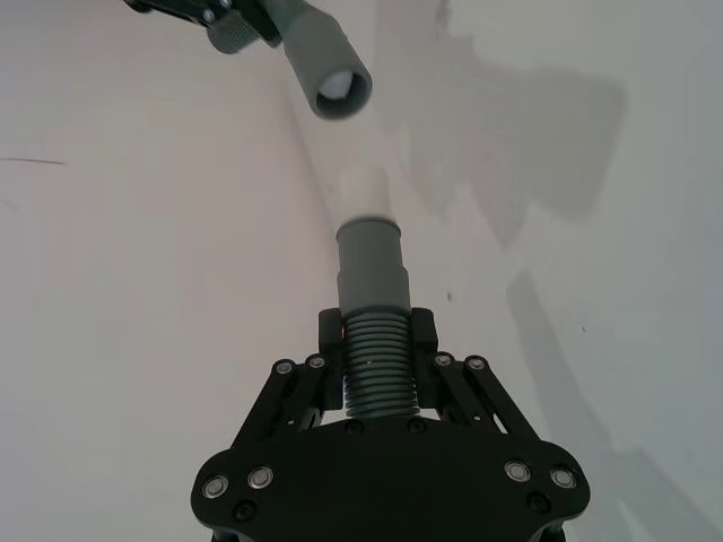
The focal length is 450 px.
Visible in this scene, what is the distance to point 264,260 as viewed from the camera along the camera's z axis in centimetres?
53.5

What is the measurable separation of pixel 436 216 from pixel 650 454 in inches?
7.87

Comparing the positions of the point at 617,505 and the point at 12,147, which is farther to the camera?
the point at 12,147

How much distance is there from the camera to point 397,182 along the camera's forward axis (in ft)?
1.27

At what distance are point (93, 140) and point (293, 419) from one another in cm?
52.9

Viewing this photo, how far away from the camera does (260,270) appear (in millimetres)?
531

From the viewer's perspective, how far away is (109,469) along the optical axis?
466 millimetres

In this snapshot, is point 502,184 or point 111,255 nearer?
point 502,184

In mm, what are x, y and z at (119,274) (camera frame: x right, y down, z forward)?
(-276, 12, 499)

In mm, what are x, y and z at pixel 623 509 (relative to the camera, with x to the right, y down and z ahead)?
(118, 111, 200)

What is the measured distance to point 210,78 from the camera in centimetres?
56.3

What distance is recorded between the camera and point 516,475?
3.86 inches

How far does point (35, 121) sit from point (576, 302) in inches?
23.38

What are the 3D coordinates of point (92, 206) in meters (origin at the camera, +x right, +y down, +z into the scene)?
(-0.311, -0.067, 0.506)

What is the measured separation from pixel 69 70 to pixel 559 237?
0.59m

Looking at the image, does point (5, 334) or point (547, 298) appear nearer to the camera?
point (547, 298)

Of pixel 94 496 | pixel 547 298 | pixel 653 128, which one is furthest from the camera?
pixel 94 496

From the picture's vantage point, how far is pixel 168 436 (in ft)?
1.56

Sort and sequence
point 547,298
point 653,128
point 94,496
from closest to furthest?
point 653,128 → point 547,298 → point 94,496

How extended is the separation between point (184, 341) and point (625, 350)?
44.5 cm

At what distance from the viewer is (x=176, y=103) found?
1.812 ft

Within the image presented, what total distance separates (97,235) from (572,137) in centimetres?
50.0

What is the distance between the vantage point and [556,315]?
22.4cm
